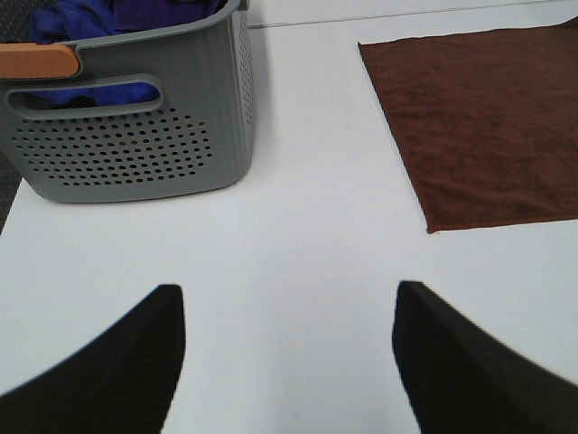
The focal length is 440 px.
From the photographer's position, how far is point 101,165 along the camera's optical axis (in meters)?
0.42

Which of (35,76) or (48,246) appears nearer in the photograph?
(35,76)

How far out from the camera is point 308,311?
38.5cm

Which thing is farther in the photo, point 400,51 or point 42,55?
point 400,51

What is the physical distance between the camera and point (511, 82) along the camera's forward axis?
0.57m

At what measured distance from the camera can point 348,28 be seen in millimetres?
674

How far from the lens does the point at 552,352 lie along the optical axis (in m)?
0.35

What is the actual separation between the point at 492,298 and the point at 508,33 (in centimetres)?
43.7

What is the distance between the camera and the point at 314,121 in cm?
54.3

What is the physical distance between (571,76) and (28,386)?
0.67 metres

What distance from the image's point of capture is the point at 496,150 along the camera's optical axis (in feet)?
1.63

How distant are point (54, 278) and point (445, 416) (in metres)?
0.41

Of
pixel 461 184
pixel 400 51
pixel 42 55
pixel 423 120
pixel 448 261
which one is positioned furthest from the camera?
pixel 400 51

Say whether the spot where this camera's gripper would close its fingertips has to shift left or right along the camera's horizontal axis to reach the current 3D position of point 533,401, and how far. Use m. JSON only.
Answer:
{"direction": "right", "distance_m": 0.036}

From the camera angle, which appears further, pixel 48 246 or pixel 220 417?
pixel 48 246

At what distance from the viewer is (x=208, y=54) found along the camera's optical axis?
34.9cm

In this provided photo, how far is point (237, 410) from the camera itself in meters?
0.34

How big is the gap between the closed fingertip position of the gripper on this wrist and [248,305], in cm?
27.9

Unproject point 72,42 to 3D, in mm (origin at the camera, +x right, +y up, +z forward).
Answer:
(-153, 109, 320)

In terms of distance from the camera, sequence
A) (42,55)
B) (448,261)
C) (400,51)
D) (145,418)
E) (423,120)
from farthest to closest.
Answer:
1. (400,51)
2. (423,120)
3. (448,261)
4. (42,55)
5. (145,418)

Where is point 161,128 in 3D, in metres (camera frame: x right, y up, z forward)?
(-0.110, 0.060, 0.391)

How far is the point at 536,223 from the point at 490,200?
0.05m

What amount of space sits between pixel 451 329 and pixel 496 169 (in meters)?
0.43

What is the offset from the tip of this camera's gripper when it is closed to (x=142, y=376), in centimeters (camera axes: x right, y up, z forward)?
(-2.9, -0.4, -3.1)

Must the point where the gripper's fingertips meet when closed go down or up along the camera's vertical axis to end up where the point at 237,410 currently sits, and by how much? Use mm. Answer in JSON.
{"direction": "down", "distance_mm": 128}

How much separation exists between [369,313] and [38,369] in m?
0.28

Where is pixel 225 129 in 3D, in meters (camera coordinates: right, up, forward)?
(-0.058, 0.063, 0.415)
